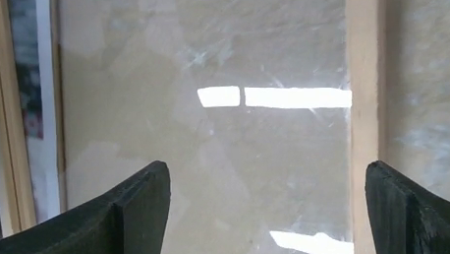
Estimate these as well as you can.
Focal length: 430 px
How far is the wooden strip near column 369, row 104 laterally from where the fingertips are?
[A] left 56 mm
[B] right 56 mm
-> B
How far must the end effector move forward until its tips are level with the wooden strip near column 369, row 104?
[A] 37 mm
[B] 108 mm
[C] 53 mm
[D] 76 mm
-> D
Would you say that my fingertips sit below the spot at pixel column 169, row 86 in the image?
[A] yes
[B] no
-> A
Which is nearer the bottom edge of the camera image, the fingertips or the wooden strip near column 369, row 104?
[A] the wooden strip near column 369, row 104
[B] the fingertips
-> B
